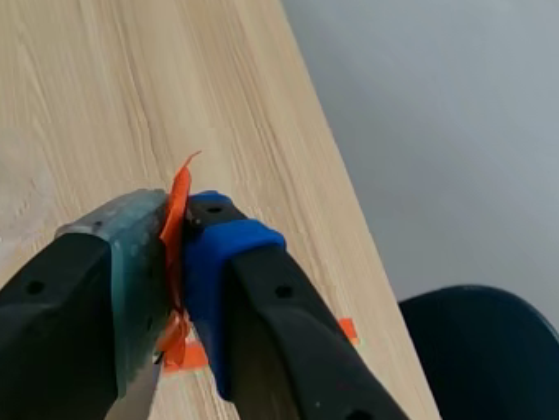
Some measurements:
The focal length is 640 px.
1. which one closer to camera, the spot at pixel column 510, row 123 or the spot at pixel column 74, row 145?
the spot at pixel column 74, row 145
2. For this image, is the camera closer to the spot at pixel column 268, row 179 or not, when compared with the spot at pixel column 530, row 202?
yep
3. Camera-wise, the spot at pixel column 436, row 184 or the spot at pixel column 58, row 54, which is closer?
the spot at pixel column 58, row 54
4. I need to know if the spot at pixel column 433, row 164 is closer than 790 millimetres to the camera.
nope
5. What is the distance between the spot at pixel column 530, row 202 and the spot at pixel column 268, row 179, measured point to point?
721 millimetres
